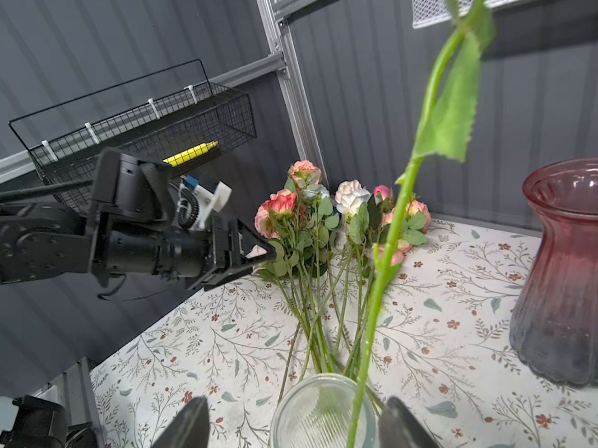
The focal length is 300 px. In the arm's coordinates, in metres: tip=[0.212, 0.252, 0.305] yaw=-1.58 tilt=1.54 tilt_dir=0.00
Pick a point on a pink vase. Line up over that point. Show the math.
Pink vase: pixel (592, 199)
Going straight down, the gripper lands: below the image
Offset right in the image ≈ 0.268 m
Offset up in the image ≈ 0.207 m
Image right, in the arm's axes = (cos(yaw), sin(yaw)) = (cos(-1.58), sin(-1.58)) = (-0.009, -1.000)
Image up, in the arm's axes = (-sin(yaw), cos(yaw)) = (1.000, -0.009)
Move = offset right · image right + offset up · image up = 0.268 · (-0.009, -1.000) + 0.207 · (1.000, -0.009) = (0.205, -0.270) m
Target = tip + move = (0.212, 0.252) + (0.205, -0.270) = (0.417, -0.018) m
Distance to move = √(0.205² + (-0.270)²) = 0.339 m
Lined up already (within 0.02 m)? 0.339 ≥ 0.02, so no
